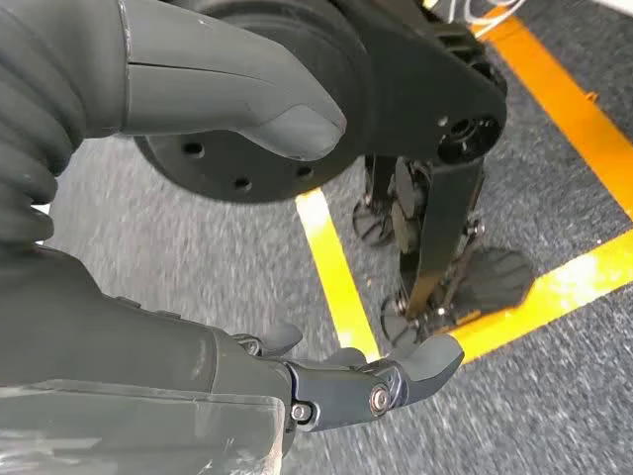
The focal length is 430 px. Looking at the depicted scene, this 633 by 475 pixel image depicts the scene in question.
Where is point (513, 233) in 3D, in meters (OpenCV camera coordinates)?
(0.297, -0.007, 0.620)

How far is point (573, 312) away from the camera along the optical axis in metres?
0.535

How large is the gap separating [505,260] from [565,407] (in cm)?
20.4

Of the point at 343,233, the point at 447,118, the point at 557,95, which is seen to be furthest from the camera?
the point at 343,233

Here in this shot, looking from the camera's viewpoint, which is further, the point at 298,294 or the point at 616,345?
the point at 298,294

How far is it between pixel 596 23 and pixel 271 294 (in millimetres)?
742

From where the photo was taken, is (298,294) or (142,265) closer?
(298,294)

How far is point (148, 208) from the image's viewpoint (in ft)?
4.076

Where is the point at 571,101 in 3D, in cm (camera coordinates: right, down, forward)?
(40.2, -21.5, 64.3)

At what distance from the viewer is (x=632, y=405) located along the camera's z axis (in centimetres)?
46.4

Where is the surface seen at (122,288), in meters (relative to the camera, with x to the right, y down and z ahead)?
(-0.516, 0.137, 1.169)

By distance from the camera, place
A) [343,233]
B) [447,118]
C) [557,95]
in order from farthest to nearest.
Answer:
[343,233]
[557,95]
[447,118]

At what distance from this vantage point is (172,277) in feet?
3.481

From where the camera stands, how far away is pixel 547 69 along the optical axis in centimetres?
68.5

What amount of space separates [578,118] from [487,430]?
0.483m

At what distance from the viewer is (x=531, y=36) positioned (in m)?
0.725

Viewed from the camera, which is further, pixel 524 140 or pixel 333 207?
pixel 333 207

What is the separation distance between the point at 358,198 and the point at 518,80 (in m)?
0.348

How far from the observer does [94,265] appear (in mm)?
1299

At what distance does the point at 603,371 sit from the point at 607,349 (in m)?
0.027

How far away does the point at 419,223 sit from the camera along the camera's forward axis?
40.3cm

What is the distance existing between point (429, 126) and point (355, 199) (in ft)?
1.788

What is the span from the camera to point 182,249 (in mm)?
1081
